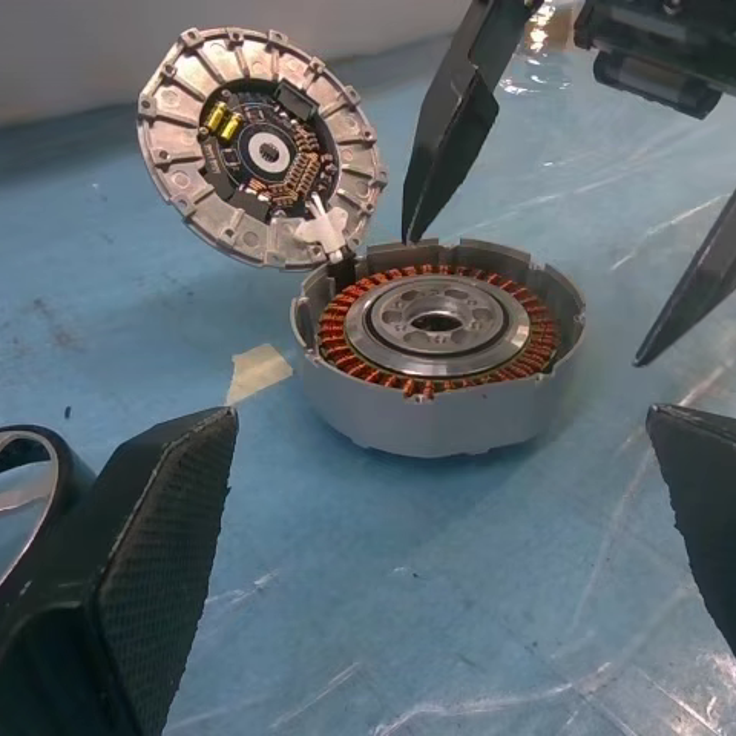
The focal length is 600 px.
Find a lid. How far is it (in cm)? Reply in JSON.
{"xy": [249, 129], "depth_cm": 21.4}
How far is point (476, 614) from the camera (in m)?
0.14
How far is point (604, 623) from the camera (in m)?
0.14
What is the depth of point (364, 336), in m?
0.19
